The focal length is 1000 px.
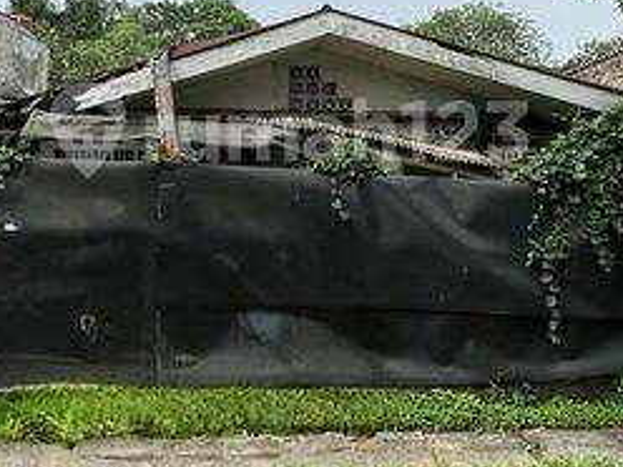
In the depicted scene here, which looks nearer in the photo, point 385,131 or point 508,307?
point 508,307

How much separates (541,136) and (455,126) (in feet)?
3.38

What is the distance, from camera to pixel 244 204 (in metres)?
6.86

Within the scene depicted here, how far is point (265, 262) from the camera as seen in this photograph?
22.5 feet

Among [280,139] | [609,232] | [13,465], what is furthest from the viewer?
[280,139]

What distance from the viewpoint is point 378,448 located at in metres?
6.42

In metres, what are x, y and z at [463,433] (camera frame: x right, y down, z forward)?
(1.00, 1.29, 6.74)

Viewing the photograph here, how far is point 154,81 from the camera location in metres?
9.37

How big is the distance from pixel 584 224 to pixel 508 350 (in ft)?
3.36

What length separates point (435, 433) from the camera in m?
6.73

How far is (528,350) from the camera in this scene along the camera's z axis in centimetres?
712

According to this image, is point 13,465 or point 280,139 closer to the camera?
point 13,465

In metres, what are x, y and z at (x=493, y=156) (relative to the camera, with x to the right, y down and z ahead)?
(1.82, -0.78, 9.99)

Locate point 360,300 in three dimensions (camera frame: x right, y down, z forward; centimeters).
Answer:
(33, 44, 693)

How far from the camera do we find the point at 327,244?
6.92 meters

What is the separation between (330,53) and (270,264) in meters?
4.23

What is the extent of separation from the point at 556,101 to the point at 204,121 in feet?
12.0

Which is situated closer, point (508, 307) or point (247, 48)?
point (508, 307)

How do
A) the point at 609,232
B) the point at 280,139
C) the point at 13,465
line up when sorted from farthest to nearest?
1. the point at 280,139
2. the point at 609,232
3. the point at 13,465

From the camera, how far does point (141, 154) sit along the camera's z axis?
983 centimetres

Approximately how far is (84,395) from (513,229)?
3.15 meters

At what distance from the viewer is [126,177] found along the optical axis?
6.79 metres

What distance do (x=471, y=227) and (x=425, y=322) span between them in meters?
0.73
